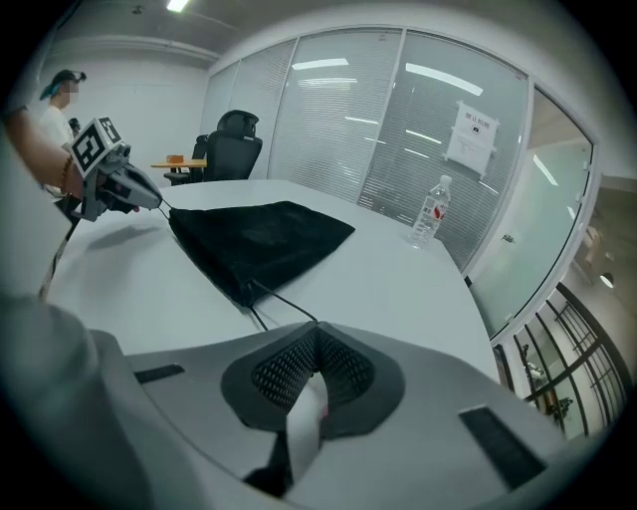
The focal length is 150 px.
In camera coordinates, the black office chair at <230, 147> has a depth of 721 mm.
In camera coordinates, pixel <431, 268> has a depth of 330 mm.
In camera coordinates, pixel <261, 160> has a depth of 1524 mm.
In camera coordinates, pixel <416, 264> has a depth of 327 mm.
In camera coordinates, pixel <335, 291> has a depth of 195 mm.
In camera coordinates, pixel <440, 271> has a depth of 331 mm.
